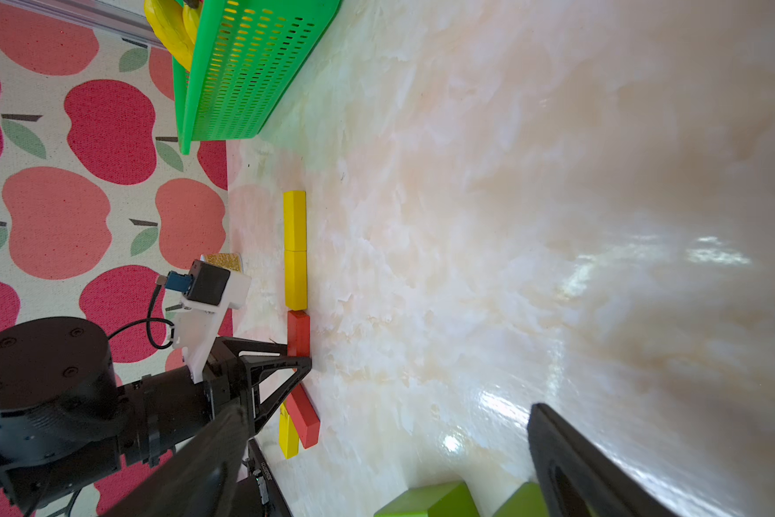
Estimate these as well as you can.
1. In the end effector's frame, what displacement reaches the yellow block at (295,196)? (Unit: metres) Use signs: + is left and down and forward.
+0.094, -0.001, +0.244
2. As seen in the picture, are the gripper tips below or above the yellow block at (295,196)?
Below
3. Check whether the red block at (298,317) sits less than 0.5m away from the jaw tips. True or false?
True
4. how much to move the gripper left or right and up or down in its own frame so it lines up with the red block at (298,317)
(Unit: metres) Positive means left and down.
+0.092, +0.110
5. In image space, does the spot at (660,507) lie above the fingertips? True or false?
False
